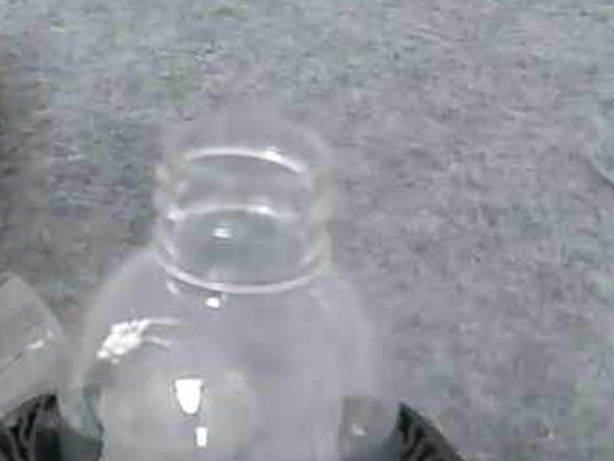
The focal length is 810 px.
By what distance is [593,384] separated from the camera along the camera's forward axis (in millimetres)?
277

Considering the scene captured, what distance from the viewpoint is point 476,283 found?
0.301 m

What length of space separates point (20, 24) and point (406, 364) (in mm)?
269

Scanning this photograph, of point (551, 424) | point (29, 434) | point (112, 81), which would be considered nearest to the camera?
point (29, 434)

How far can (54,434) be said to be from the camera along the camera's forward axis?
117 millimetres

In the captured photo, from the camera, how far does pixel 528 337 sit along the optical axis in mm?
287

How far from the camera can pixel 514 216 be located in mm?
324

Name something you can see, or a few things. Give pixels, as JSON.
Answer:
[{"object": "bottle", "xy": [242, 269]}]

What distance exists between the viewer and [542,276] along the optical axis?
12.02 inches

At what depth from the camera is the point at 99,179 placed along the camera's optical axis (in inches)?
13.27

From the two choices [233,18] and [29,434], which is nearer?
[29,434]

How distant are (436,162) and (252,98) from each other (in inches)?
3.56

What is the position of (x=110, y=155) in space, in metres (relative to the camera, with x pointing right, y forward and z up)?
(-0.085, 0.347, 0.033)

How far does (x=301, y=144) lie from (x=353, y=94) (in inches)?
1.64

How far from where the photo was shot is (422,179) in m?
0.337

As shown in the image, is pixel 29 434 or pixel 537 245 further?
pixel 537 245

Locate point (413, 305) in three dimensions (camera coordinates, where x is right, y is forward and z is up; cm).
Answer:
(3.8, 29.5, -2.7)

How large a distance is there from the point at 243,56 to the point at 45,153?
0.358 ft
